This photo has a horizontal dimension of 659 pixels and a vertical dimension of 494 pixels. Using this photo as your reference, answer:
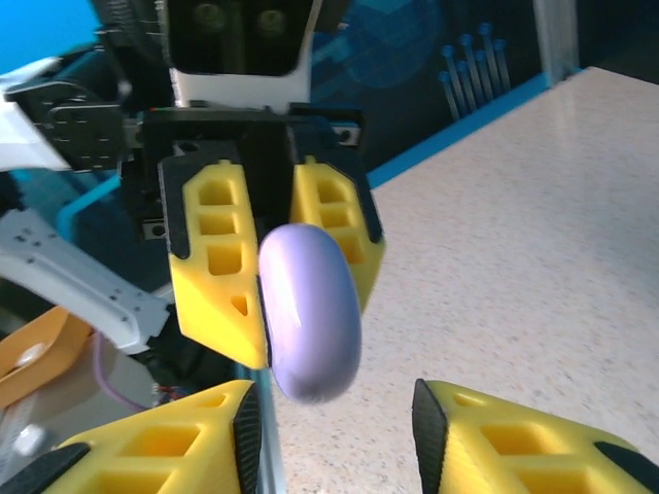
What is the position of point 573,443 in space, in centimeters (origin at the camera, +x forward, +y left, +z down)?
(6.1, -3.7, 2.9)

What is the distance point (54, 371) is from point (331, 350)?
879 mm

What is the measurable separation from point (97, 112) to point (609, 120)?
0.670m

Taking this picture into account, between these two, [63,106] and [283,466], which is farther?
[283,466]

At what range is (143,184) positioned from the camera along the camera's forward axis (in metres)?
0.156

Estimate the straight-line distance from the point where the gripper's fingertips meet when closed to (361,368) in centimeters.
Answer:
42.1

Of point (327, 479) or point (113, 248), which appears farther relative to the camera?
point (113, 248)

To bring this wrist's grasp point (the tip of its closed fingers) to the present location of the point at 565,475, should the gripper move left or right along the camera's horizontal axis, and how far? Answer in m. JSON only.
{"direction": "right", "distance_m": 0.032}

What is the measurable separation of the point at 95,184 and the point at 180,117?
0.669 meters

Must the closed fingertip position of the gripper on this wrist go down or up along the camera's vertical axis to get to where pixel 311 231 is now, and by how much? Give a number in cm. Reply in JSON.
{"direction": "up", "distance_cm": 4.0}

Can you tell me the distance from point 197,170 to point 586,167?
58.8 centimetres

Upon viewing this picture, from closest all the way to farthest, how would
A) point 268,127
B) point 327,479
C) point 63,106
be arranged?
point 268,127, point 63,106, point 327,479

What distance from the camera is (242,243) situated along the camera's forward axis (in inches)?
4.77

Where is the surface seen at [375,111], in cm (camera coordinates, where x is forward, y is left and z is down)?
(74.4, -8.2, -25.8)

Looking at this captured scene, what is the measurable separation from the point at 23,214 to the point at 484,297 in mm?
508

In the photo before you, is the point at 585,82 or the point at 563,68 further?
the point at 563,68

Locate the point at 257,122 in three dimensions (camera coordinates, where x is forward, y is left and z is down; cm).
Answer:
(14.9, 2.7, -4.7)

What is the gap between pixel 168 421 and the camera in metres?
0.070

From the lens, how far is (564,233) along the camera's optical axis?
1.635 feet

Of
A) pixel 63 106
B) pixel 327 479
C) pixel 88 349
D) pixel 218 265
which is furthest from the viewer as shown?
pixel 88 349

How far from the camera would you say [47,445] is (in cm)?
66.9

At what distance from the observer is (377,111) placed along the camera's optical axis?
0.744m

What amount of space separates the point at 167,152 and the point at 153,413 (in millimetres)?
99

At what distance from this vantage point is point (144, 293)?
487 millimetres

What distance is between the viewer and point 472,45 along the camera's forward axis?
0.715 metres

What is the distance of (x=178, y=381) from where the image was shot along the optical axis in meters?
0.511

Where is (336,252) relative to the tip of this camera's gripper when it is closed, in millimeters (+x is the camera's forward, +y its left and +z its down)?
(10, 0, -34)
